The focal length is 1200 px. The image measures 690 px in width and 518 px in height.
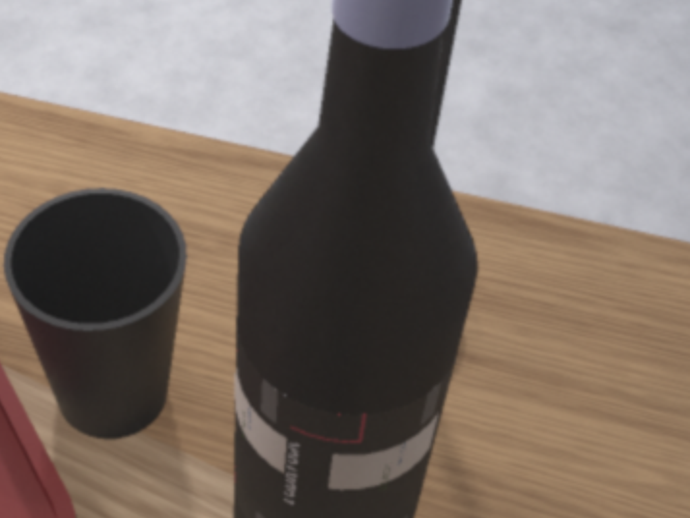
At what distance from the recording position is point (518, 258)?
639 millimetres

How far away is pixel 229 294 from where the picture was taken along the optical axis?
60.8 cm

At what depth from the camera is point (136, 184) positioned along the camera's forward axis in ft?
2.136

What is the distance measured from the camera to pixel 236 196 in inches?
25.64

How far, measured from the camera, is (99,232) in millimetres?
523

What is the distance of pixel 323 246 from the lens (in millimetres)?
351

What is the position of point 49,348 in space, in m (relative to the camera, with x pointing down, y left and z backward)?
(0.037, 0.121, -0.484)

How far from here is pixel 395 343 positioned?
0.365 meters

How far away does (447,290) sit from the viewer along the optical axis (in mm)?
368

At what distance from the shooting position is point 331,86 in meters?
0.324
